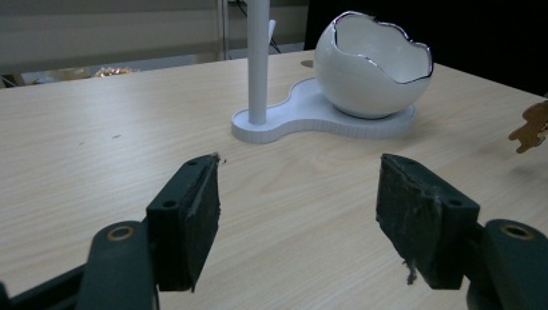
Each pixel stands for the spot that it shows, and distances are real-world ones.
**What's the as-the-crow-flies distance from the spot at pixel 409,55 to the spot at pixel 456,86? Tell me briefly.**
My estimate is 20.8 cm.

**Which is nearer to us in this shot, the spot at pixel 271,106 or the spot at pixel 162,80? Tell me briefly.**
The closer one is the spot at pixel 271,106.

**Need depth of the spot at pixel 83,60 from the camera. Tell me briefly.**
Close to 137.4 cm.

